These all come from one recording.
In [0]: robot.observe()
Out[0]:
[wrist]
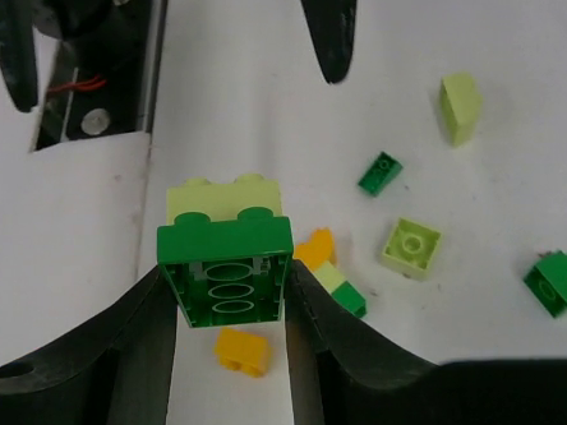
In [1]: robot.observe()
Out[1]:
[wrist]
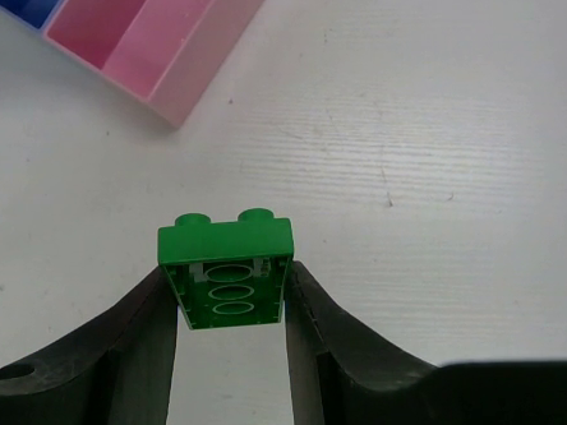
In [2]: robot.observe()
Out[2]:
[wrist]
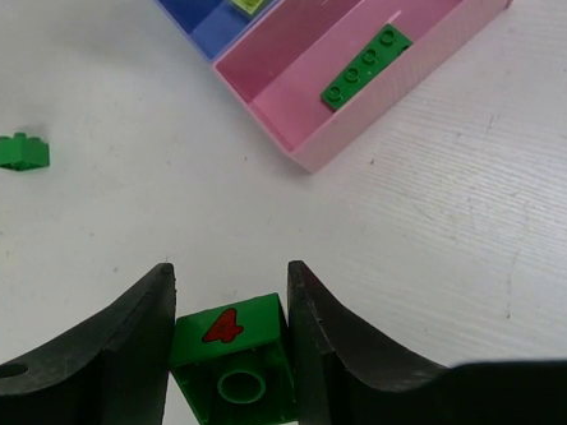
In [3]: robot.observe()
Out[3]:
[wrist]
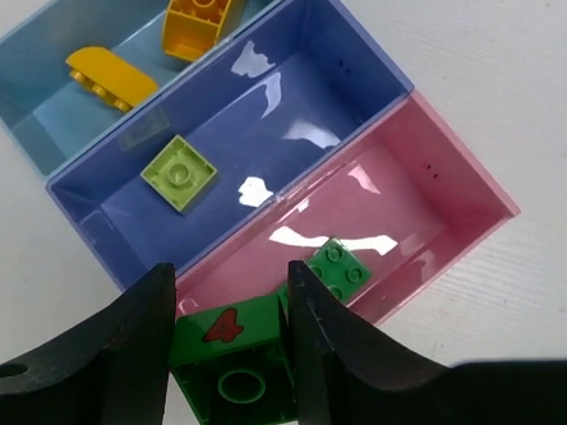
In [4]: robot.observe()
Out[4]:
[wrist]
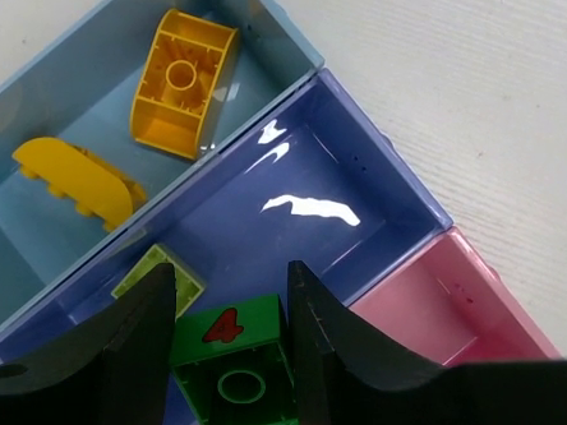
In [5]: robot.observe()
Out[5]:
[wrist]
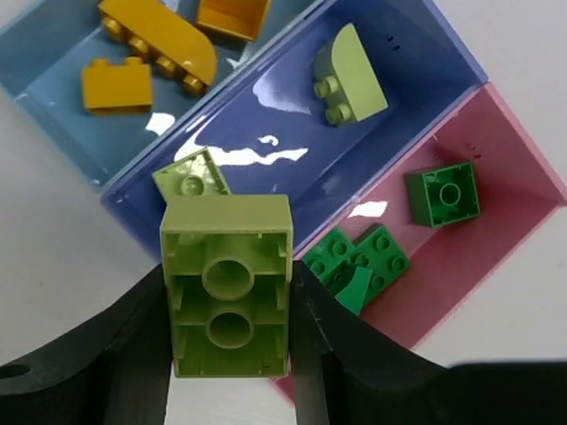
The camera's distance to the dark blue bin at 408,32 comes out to 24.9 cm.
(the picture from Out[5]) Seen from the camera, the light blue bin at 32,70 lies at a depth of 24.1 cm.
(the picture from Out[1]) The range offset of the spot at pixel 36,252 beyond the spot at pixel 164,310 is 21.8 cm.
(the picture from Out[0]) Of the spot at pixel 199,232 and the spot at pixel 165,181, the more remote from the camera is the spot at pixel 165,181.
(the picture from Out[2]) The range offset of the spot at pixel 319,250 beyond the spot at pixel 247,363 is 20.9 cm.
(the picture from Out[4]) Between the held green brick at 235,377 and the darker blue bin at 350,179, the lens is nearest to the held green brick.
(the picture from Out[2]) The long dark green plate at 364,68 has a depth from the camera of 32.7 cm.
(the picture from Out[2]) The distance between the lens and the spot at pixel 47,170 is 39.9 cm.
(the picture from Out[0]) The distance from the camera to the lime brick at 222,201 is 14.0 cm.
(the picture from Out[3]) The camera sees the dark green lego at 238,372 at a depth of 13.2 cm.
